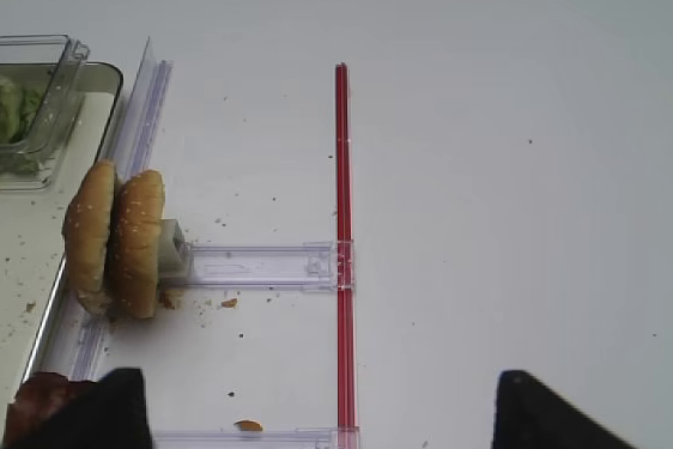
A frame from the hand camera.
side offset the patties at pixel column 44, row 402 (inches; positive means right) ... -5.3
gripper advance to level with the patties at pixel column 44, row 402 (inches) ... 5.7
